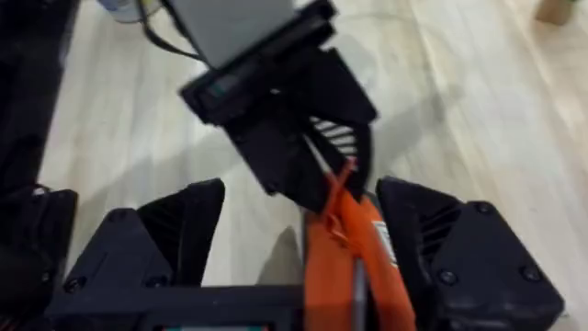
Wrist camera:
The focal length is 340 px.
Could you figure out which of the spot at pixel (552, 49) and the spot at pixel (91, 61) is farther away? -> the spot at pixel (91, 61)
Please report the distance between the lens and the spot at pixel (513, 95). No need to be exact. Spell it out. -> thirty-two centimetres
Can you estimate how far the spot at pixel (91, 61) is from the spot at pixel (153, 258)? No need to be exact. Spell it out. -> forty-nine centimetres
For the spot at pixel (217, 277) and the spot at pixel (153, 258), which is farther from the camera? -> the spot at pixel (217, 277)
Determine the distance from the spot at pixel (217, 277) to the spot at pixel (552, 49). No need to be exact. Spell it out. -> thirty-nine centimetres
